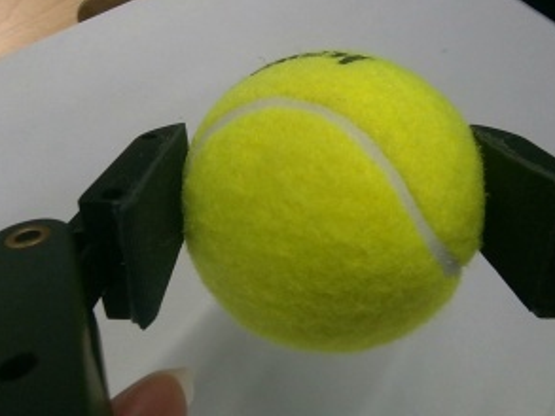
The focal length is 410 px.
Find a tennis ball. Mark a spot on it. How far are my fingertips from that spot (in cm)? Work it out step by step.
Where the fingertips would meet: at (317, 171), depth ≈ 10.8 cm
Tennis ball: at (334, 184), depth ≈ 7.8 cm
Ahead = object depth − fingertip depth = 7.8 − 10.8 = -3.0 cm
Right of the fingertips ≈ 0.2 cm
Down from the fingertips ≈ 0.4 cm
Total distance = √(ahead² + right² + down²) = √((-3.0)² + 0.2² + 0.4²) = 3.0 cm
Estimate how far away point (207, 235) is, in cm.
9.1
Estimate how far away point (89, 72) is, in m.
0.211
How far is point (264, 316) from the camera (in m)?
0.089
